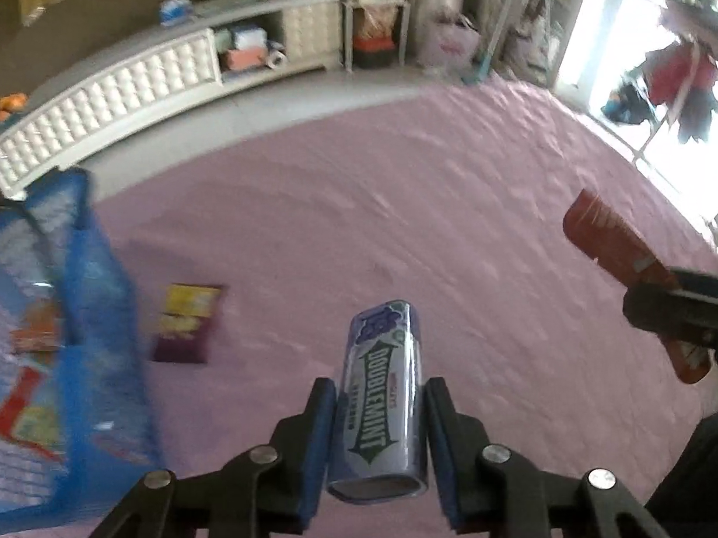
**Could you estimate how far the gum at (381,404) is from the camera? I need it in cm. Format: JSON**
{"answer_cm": 10.1}

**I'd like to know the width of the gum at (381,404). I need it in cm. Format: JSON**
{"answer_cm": 2.6}

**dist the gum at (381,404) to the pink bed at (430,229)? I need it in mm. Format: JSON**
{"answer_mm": 245}

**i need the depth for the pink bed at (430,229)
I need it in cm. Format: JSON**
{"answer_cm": 32.4}

